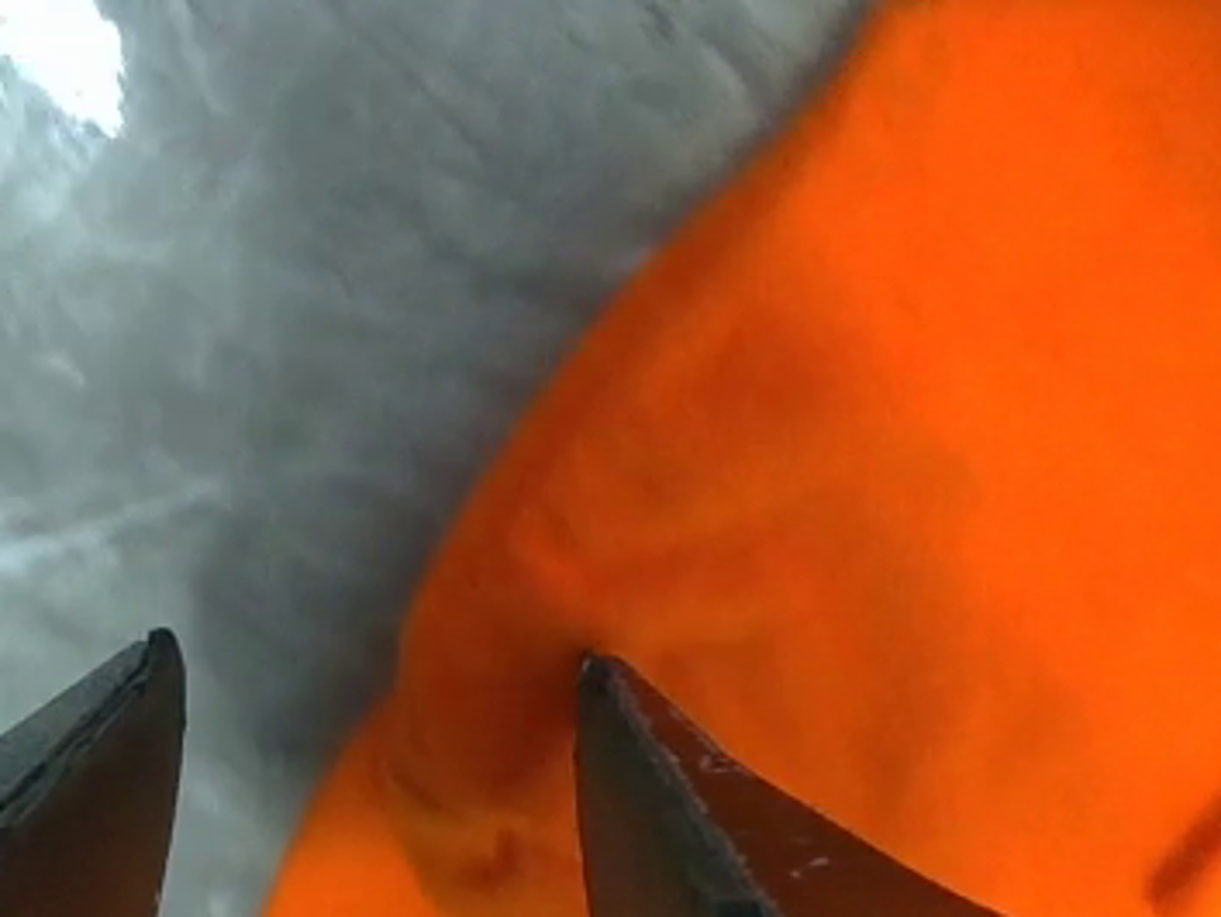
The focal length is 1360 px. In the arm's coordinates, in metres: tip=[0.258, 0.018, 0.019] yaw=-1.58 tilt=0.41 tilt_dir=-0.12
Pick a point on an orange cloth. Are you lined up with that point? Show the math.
Orange cloth: pixel (1057, 370)
Going straight down, the gripper lands at: (375, 618)
Gap right in the image ~ 0.073 m
Gap up in the image ~ 0.034 m
Image right, in the arm's axes = (cos(yaw), sin(yaw)) = (cos(-1.58), sin(-1.58)) = (-0.009, -1.000)
Image up, in the arm's axes = (-sin(yaw), cos(yaw)) = (1.000, -0.009)
Move = gap right * image right + gap up * image up = 0.073 * (-0.009, -1.000) + 0.034 * (1.000, -0.009) = (0.033, -0.073) m
New position = tip + move = (0.258, 0.018) + (0.033, -0.073) = (0.291, -0.055) m
Distance to move = sqrt(0.033**2 + (-0.073)**2) = 0.080 m
Lined up (within 0.02 m)? 0.080 >= 0.02, so no
